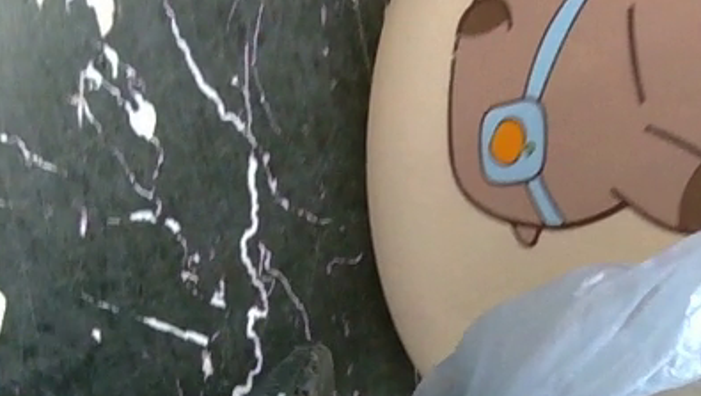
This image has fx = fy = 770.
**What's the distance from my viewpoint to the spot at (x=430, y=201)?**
~0.175 meters

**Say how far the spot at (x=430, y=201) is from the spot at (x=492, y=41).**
~0.037 meters

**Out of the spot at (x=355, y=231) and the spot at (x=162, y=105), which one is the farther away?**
the spot at (x=355, y=231)

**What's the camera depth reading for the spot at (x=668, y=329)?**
~0.101 meters

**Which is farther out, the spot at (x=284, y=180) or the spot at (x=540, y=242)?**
the spot at (x=284, y=180)

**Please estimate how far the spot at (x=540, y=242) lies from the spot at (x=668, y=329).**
~0.054 meters

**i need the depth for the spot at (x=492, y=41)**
~0.165 meters

